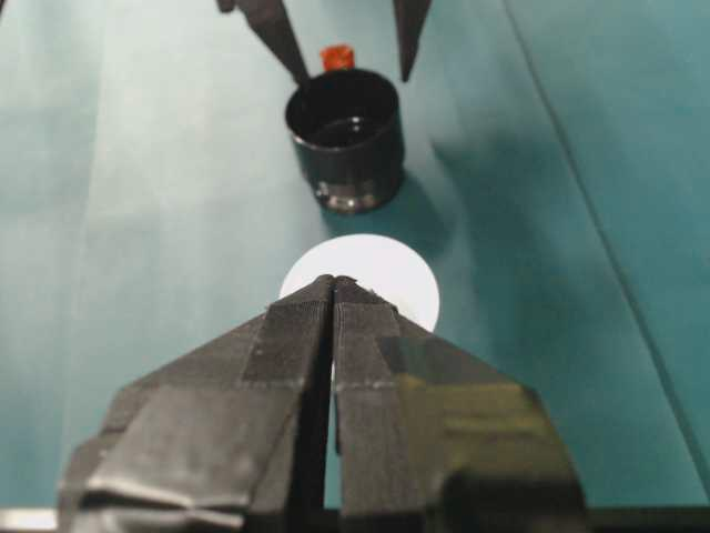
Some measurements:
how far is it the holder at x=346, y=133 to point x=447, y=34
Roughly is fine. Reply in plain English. The actual distance between the holder at x=346, y=133 and point x=447, y=34 is close to 14 cm.
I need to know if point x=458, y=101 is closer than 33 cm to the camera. no
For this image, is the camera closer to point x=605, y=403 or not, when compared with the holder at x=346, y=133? yes
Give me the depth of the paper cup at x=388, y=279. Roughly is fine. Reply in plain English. The camera is separated from the paper cup at x=388, y=279 by 37 cm.
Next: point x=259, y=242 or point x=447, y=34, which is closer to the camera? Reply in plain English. Of point x=259, y=242 and point x=447, y=34, the lower depth value goes to point x=259, y=242.
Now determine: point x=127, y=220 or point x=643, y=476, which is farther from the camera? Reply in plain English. Between point x=643, y=476 and point x=127, y=220, the one that lies farther from the camera is point x=127, y=220.
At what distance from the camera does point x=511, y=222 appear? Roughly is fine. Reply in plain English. In camera coordinates, point x=511, y=222 has a depth of 44 cm.
